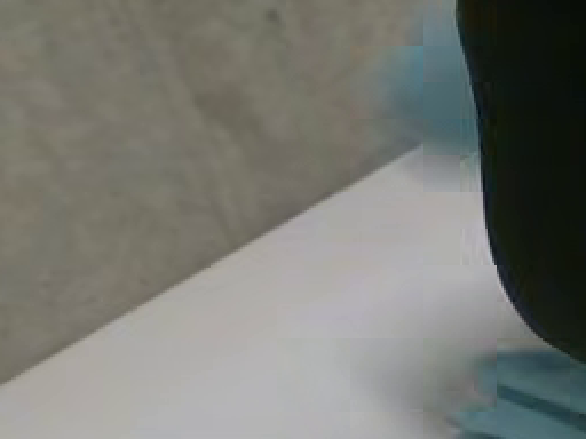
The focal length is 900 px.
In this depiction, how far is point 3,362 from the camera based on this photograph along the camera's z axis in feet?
2.141

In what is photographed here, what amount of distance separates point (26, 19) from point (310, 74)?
23.2 cm

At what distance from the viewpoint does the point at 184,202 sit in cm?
69.9

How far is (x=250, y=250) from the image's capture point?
70.5 centimetres

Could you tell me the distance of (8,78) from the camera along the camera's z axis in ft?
2.066

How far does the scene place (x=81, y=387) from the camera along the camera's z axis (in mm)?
587

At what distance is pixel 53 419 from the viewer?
558mm

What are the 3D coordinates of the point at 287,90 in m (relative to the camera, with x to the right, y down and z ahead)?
(-0.006, -0.104, 0.726)

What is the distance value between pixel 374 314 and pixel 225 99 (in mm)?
256

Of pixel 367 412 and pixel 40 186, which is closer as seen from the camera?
pixel 367 412

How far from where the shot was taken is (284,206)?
2.411ft

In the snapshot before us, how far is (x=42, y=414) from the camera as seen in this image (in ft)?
1.883

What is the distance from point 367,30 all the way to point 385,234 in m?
0.208

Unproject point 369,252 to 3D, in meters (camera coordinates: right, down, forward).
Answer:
(0.048, 0.021, 0.604)

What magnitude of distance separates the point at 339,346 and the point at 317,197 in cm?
26.0

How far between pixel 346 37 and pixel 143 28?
172 mm

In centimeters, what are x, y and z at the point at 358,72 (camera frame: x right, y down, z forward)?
(5.2, -12.1, 75.1)

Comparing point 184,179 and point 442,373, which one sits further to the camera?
point 184,179

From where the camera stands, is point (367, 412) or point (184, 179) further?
point (184, 179)

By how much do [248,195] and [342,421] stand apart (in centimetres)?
31.7

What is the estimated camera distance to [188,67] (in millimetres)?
688
